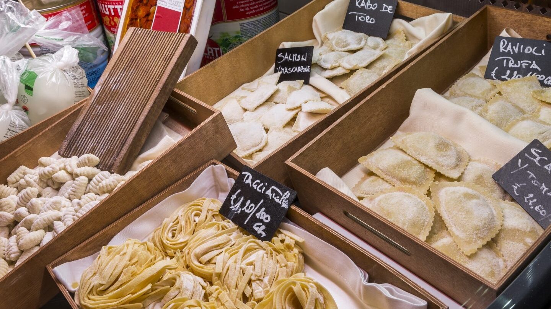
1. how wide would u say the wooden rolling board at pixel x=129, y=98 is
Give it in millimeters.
87 mm
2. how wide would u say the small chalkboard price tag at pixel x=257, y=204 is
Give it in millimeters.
61 mm
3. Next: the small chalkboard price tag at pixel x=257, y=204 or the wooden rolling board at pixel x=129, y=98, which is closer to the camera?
The small chalkboard price tag
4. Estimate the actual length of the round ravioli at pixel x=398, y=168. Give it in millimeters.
84 mm
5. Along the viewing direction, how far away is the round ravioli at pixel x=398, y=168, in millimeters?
695 mm
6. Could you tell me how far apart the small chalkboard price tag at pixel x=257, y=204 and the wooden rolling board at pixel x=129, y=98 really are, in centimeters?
24.1 cm
